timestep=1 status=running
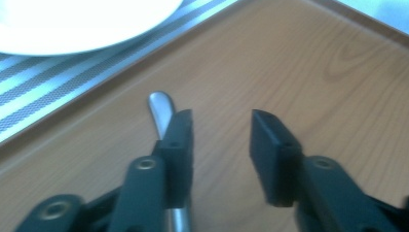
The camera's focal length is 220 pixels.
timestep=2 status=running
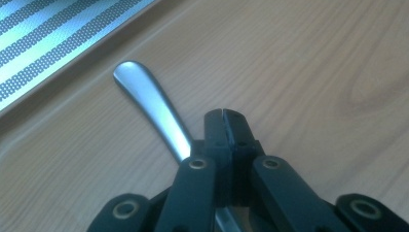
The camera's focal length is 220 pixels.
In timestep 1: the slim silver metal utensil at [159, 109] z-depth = 16.7 centimeters
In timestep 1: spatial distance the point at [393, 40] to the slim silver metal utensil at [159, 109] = 26.0 centimeters
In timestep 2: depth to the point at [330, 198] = 10.6 centimeters
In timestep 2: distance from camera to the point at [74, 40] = 14.1 centimeters
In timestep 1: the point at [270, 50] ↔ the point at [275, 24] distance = 4.5 centimeters
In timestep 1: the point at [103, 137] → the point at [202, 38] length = 12.9 centimeters
